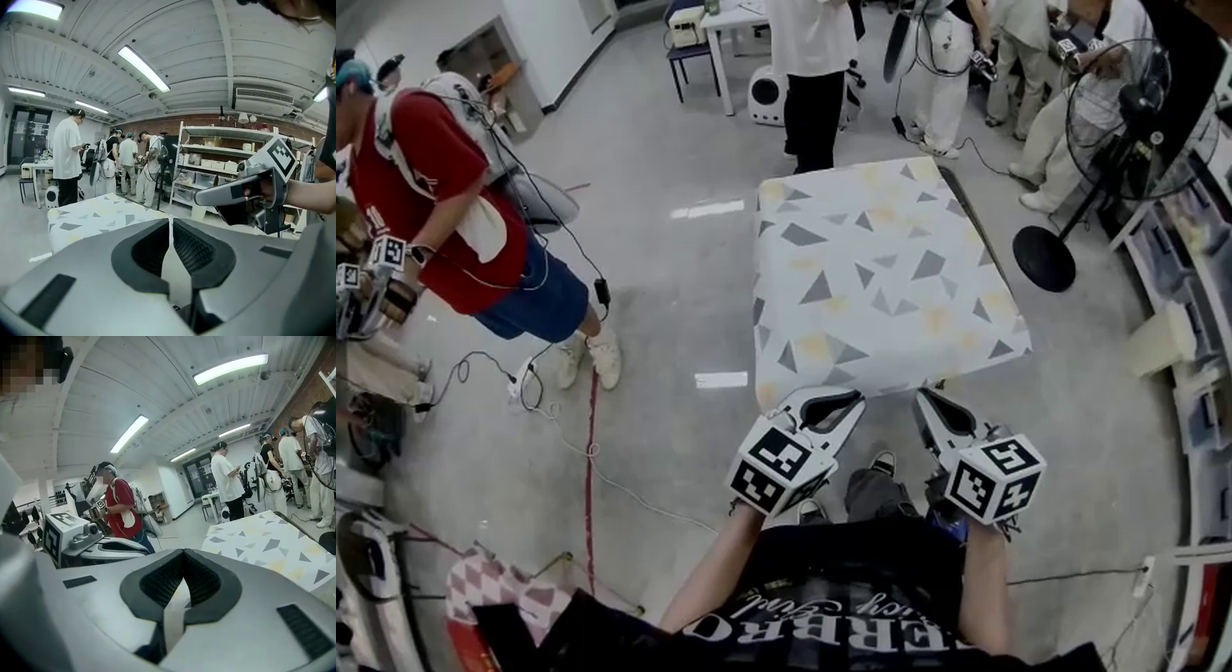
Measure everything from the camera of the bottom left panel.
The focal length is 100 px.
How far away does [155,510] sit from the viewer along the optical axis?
4103 millimetres

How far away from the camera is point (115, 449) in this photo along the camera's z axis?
6.521 ft

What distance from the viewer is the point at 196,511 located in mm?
4180

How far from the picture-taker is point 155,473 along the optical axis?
406.0 cm

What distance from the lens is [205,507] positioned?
2694 mm

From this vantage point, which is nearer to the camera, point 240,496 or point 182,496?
point 240,496

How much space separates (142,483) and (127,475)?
1169 millimetres

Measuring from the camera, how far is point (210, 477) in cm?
467.9

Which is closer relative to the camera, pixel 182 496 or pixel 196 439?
pixel 196 439

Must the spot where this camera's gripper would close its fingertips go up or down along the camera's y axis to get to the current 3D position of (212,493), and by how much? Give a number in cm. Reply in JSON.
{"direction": "up", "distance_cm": 31.5}

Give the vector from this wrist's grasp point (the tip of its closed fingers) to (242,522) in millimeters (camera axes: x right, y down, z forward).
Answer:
(589, 105, 559)

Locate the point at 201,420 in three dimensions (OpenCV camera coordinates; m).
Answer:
(0.893, -2.454, 2.281)

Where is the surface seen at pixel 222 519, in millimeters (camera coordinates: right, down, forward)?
(1194, 351, 1964)

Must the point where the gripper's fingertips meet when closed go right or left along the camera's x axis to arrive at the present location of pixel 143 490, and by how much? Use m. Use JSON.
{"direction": "left", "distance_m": 1.160}

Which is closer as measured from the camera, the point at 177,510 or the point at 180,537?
the point at 180,537

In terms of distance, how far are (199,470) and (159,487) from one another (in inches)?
92.94

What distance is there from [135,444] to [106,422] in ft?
2.859

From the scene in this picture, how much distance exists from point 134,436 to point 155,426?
2.060 feet

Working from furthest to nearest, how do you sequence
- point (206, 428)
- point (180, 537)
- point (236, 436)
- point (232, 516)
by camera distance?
point (236, 436)
point (206, 428)
point (180, 537)
point (232, 516)

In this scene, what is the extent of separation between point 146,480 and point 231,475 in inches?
148.91

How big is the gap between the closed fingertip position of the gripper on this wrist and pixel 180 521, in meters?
3.679

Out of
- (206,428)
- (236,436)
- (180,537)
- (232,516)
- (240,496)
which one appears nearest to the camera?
(240,496)

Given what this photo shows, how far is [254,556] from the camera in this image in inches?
13.11

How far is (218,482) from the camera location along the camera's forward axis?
1.223 meters

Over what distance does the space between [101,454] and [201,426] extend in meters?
3.202

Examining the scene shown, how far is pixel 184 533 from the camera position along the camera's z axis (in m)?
2.540

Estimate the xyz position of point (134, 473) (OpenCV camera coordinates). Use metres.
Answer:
(-1.621, -1.453, 4.659)
